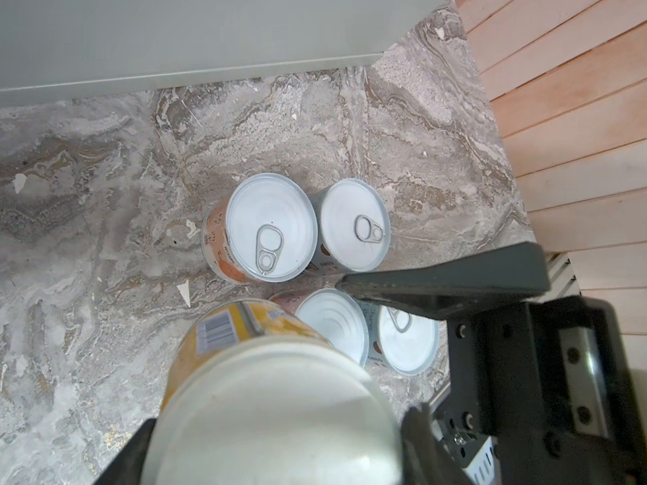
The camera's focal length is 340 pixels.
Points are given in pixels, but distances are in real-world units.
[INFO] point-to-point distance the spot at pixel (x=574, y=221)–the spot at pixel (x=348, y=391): 68.5 cm.
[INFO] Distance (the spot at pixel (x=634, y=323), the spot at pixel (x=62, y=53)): 82.7 cm.
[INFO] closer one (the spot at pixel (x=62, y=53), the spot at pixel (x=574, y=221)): The spot at pixel (x=62, y=53).
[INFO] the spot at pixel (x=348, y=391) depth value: 8.6 cm.
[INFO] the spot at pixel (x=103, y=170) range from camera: 23.2 cm.
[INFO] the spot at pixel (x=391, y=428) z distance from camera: 8.9 cm.
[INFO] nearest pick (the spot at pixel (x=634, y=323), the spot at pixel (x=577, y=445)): The spot at pixel (x=577, y=445).
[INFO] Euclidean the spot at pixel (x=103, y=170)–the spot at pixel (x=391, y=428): 24.9 cm.
